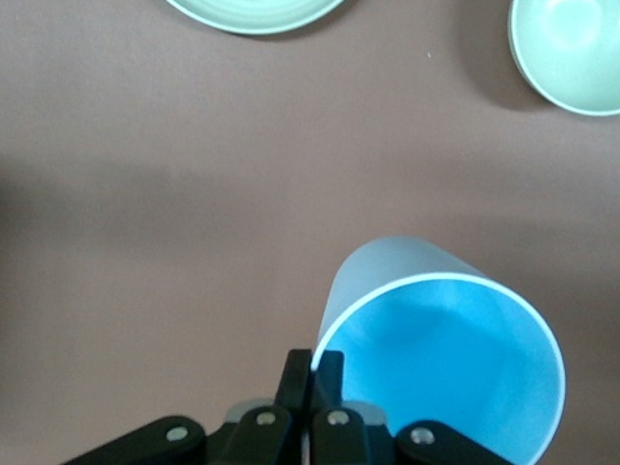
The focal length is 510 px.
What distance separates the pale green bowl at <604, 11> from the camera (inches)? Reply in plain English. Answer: The camera depth at the pale green bowl at <604, 11> is 14.5 inches.
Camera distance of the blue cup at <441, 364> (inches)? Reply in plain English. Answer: The camera is separated from the blue cup at <441, 364> by 8.4 inches.
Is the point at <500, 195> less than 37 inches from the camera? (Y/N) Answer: Y
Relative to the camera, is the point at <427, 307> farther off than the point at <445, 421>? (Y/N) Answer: Y
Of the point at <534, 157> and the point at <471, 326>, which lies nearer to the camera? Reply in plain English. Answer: For the point at <534, 157> versus the point at <471, 326>, closer to the camera is the point at <471, 326>.
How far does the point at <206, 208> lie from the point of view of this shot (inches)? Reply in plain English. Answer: The point at <206, 208> sits 17.1 inches from the camera.
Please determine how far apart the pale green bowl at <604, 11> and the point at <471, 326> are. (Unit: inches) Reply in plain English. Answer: A string stretched from the pale green bowl at <604, 11> to the point at <471, 326> would measure 12.2 inches.
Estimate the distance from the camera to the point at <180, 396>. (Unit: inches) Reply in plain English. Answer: The distance between the lens and the point at <180, 396> is 18.9 inches.
